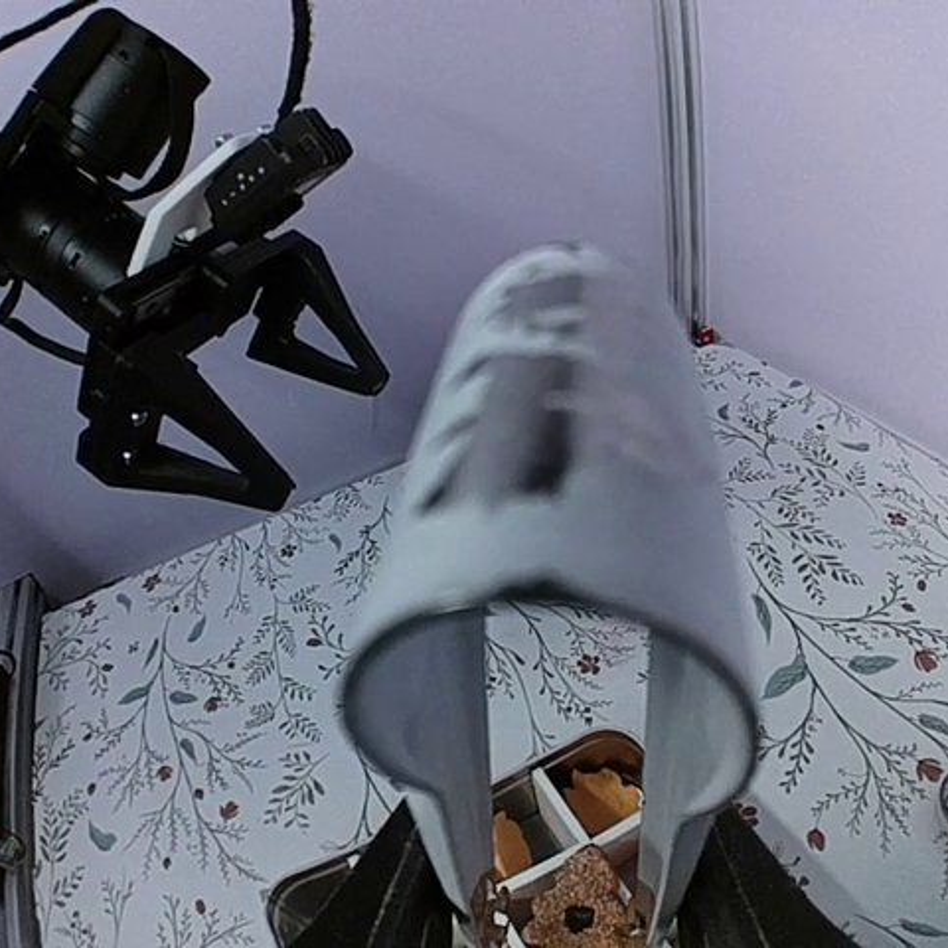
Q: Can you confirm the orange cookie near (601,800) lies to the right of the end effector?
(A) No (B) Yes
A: B
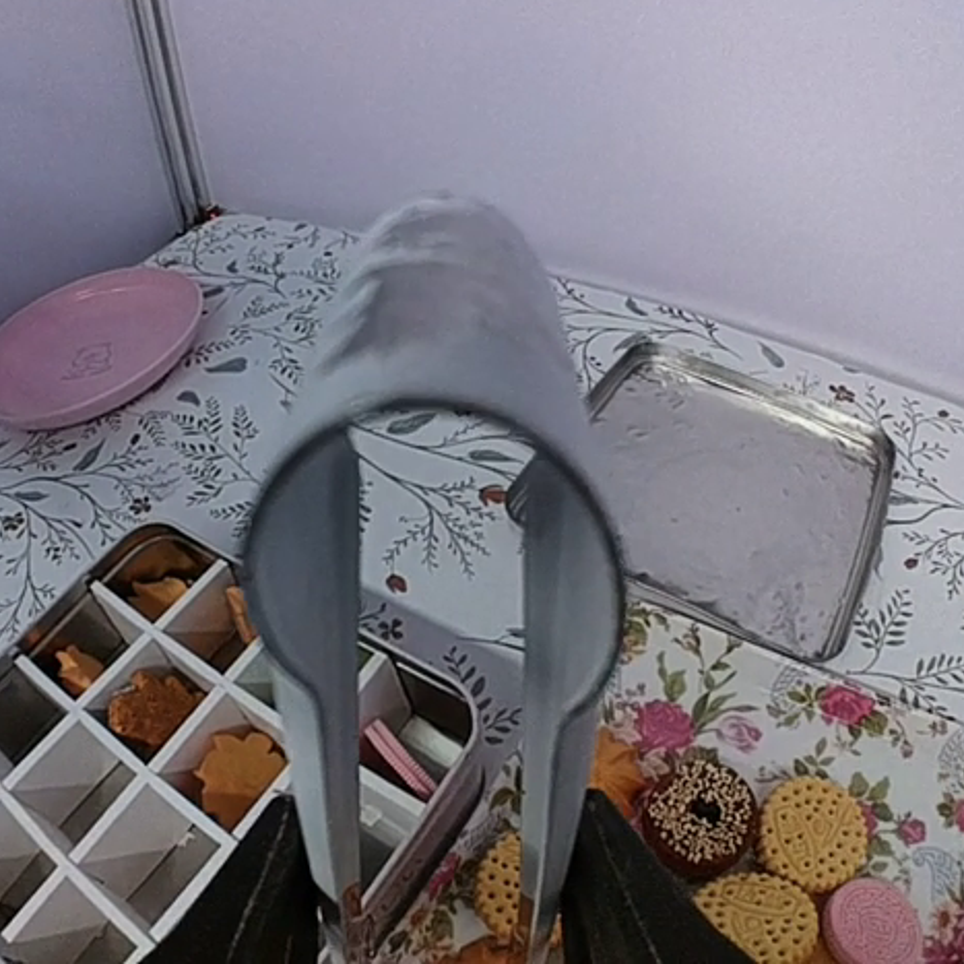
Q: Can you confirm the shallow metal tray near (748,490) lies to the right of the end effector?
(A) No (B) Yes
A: B
